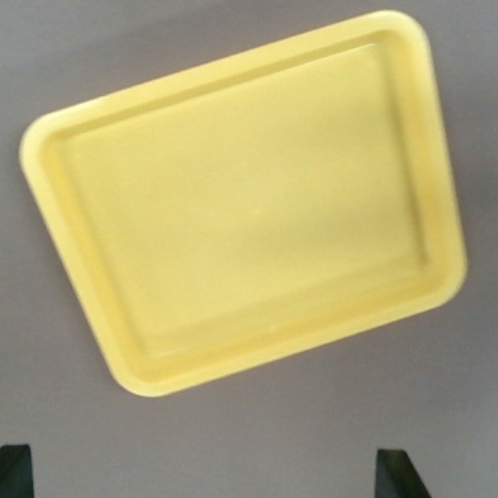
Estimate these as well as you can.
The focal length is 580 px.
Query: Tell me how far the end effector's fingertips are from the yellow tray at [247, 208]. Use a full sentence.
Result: From the end effector fingertips to the yellow tray at [247, 208] it is 0.368 m.
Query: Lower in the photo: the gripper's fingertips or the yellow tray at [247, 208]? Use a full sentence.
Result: In the photo, the gripper's fingertips appear lower than the yellow tray at [247, 208].
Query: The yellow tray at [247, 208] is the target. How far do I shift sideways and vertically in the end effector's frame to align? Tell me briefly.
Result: Move 0.013 m to the right and 0.054 m up.
